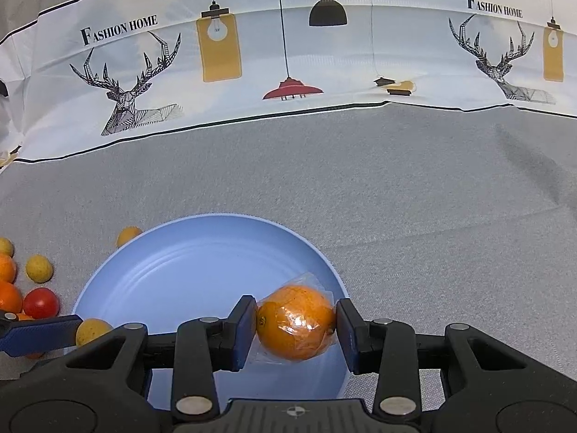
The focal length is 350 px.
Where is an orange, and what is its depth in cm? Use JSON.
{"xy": [297, 321], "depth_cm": 12.4}
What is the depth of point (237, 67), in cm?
47.9
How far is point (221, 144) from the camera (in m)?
0.374
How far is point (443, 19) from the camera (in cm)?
44.8
